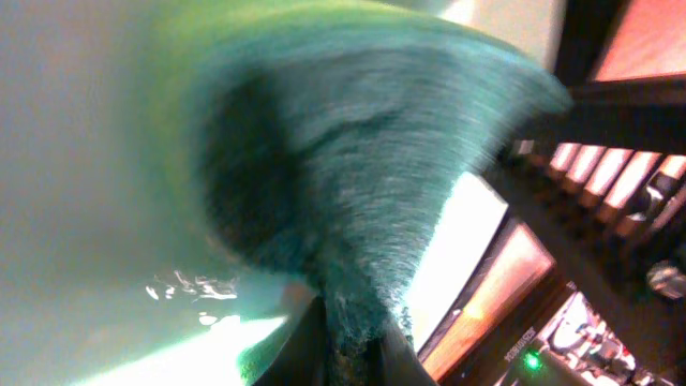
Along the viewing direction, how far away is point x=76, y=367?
Roughly 7.0 cm.
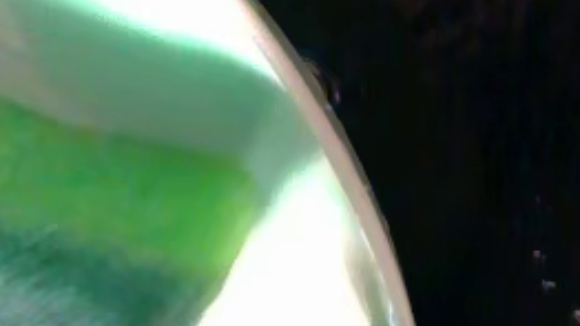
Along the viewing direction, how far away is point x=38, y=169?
Roughly 10.6 cm.
